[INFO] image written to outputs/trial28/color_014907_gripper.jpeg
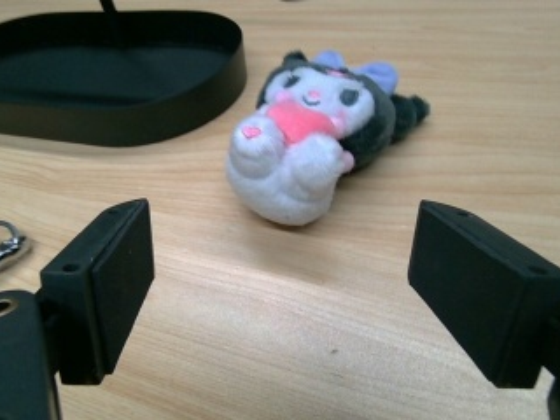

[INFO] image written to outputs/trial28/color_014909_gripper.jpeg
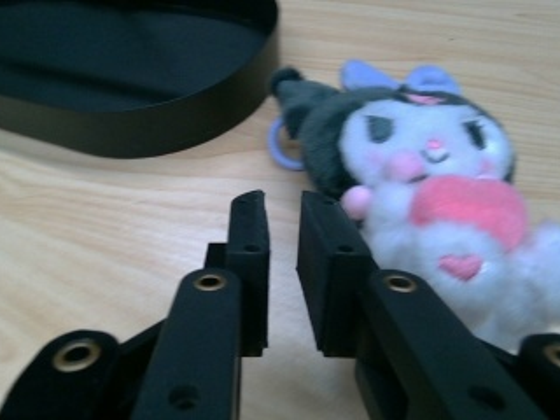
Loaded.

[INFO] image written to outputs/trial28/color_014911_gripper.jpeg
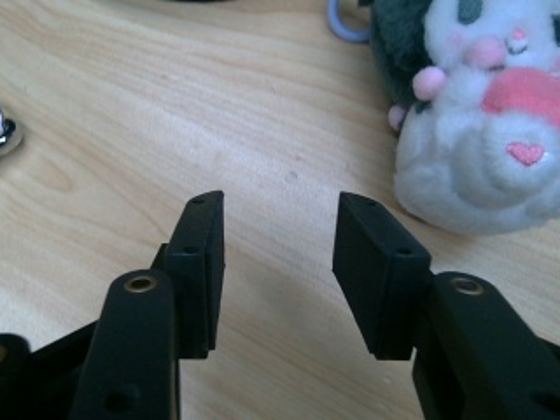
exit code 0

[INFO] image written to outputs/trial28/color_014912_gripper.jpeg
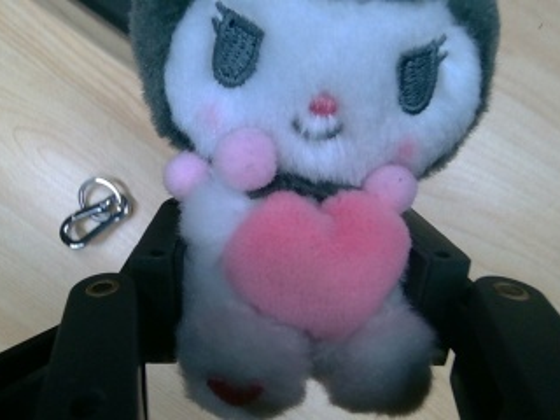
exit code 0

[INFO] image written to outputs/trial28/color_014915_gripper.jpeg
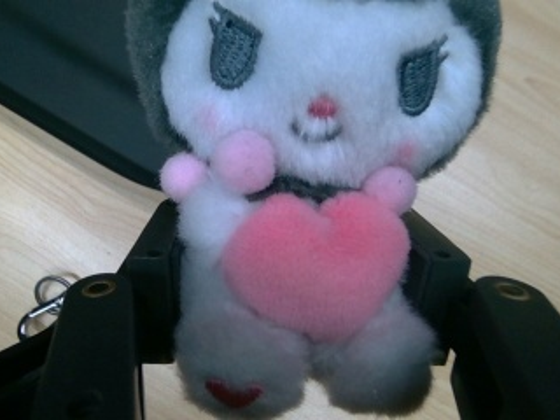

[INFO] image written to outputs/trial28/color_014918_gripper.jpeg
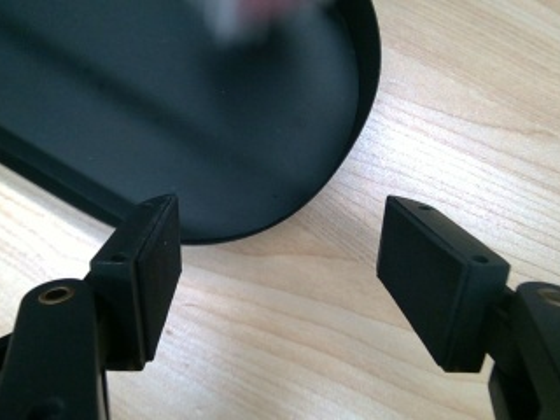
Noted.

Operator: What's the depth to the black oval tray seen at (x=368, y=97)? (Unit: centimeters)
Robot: Roughly 16.5 centimetres
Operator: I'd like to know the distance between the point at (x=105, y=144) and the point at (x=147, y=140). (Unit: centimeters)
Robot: Roughly 2.1 centimetres
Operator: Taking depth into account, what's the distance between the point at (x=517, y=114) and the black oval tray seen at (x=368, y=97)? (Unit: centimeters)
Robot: Roughly 7.8 centimetres
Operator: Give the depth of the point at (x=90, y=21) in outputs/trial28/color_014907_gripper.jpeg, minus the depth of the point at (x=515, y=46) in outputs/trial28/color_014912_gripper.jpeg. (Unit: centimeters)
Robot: 10.5 centimetres
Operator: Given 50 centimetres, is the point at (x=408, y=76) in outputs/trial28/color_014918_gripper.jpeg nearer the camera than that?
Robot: Yes
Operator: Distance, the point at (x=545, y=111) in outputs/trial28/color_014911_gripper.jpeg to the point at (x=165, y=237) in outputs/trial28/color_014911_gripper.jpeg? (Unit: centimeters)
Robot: Roughly 12.2 centimetres
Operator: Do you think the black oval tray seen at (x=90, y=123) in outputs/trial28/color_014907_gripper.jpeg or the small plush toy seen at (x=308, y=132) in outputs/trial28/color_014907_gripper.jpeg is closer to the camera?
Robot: The small plush toy
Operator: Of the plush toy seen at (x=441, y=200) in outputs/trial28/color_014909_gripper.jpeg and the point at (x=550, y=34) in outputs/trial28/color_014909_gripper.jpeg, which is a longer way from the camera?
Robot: The point at (x=550, y=34) in outputs/trial28/color_014909_gripper.jpeg
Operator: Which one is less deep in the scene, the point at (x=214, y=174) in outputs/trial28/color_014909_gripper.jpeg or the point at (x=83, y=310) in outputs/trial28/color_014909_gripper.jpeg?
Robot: The point at (x=83, y=310) in outputs/trial28/color_014909_gripper.jpeg
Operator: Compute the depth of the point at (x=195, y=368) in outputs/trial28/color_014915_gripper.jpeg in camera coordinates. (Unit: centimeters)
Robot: Roughly 7.1 centimetres
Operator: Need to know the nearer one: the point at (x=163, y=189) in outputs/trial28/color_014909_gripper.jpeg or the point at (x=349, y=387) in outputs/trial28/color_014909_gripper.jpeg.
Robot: The point at (x=349, y=387) in outputs/trial28/color_014909_gripper.jpeg
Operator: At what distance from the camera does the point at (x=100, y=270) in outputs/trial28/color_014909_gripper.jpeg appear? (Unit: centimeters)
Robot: Roughly 14.9 centimetres
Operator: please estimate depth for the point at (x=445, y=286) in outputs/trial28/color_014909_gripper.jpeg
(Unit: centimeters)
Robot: Roughly 8.4 centimetres
